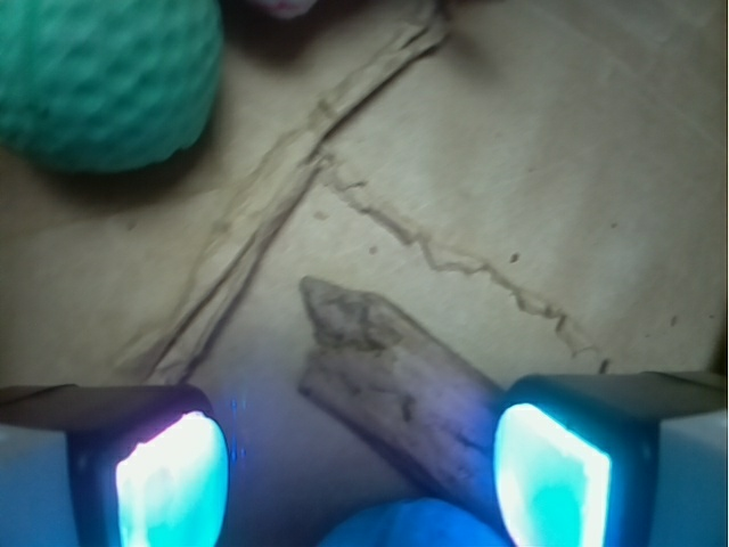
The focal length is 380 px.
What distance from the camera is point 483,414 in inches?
2.93

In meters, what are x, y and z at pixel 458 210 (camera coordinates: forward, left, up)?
(0.081, -0.024, 0.015)

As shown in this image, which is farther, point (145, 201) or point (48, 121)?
point (145, 201)

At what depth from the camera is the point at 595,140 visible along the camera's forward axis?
8.2 centimetres

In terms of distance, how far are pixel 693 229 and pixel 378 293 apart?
0.077 m

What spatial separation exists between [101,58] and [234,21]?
4.3cm

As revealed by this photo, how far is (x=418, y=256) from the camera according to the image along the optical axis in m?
0.079

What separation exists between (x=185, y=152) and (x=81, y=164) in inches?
0.89

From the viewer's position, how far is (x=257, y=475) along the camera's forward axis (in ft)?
0.238

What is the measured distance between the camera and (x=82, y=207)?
0.073 meters

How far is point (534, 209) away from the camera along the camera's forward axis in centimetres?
8.2

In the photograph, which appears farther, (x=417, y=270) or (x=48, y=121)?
(x=417, y=270)

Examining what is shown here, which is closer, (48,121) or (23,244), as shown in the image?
(48,121)

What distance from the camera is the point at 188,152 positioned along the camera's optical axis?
2.97 inches

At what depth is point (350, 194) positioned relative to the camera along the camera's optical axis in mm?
78

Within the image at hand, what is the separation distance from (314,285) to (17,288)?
0.059 meters

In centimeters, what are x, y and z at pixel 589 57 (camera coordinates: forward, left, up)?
(8.2, -5.7, 5.2)

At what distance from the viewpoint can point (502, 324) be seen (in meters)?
0.079

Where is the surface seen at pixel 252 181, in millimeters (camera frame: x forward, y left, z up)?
(76, 19, 20)

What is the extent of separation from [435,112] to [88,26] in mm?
65

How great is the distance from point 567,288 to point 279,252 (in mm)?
63
